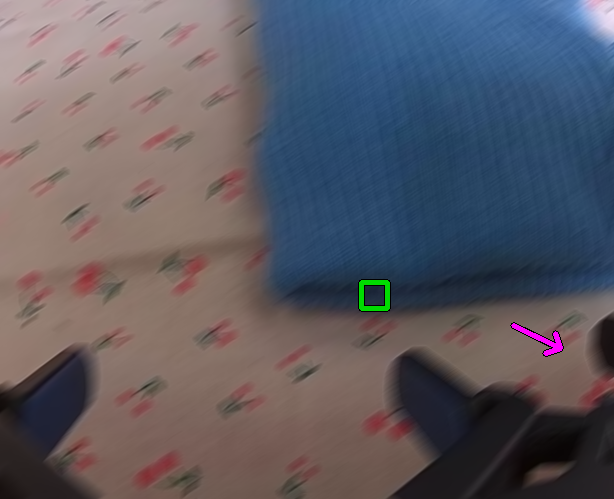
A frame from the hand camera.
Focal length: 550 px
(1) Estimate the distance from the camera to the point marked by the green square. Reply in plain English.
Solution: Maybe 19.7 centimetres.
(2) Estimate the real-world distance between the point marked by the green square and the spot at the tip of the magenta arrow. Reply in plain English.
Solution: My estimate is 7.4 centimetres.
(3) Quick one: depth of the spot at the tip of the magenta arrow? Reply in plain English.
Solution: Around 18.6 centimetres.
